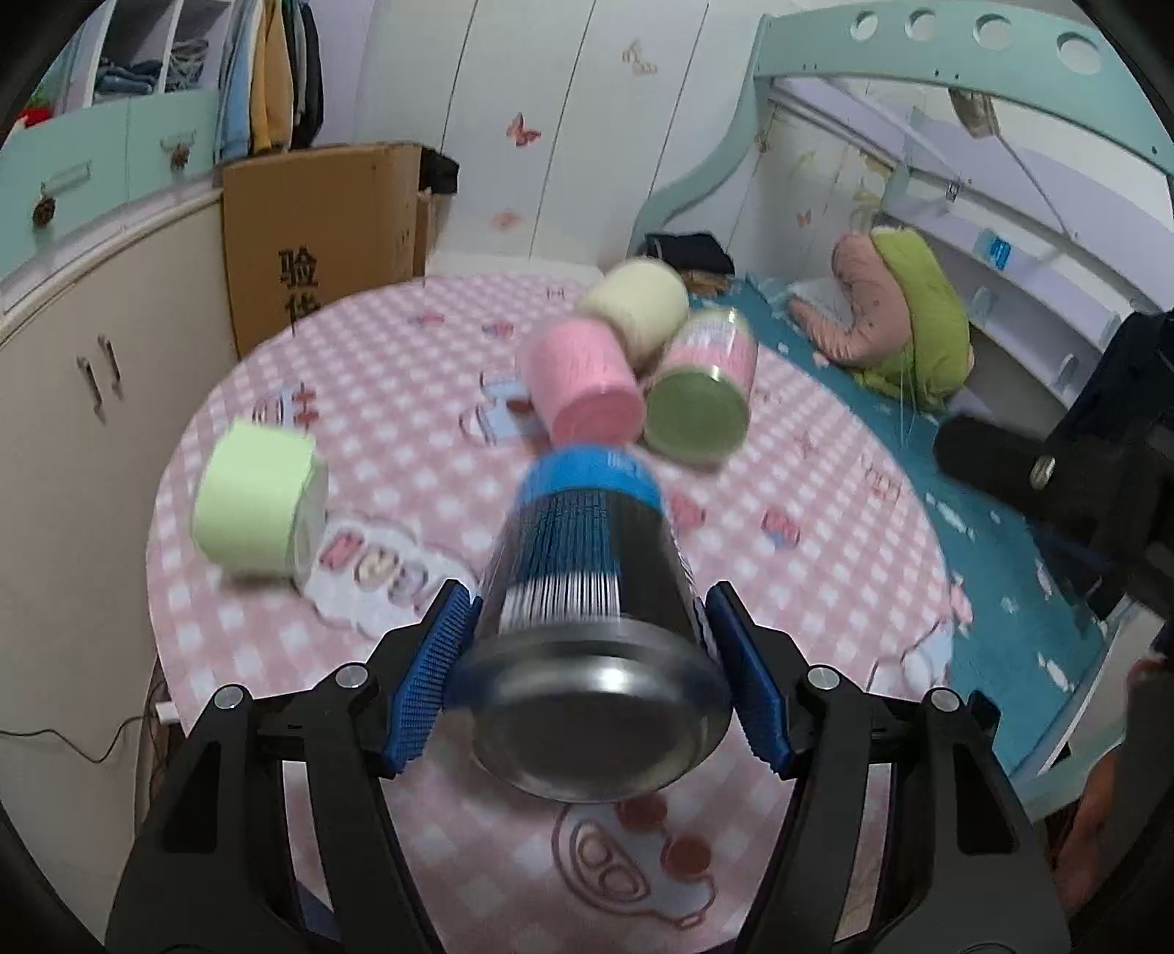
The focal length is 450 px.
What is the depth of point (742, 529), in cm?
24.3
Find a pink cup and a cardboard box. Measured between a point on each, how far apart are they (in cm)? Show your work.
Pink cup: at (572, 365), depth ~ 23.6 cm
Cardboard box: at (320, 227), depth ~ 74.0 cm
Difference in the image plane ~ 73.9 cm
Depth difference = 74.0 - 23.6 = 50.4 cm
Straight-line distance = sqrt(difference in the image plane**2 + depth difference**2) = sqrt(73.9**2 + 50.4**2) = 89.5 cm
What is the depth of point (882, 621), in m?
0.21
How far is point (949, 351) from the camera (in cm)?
109.2
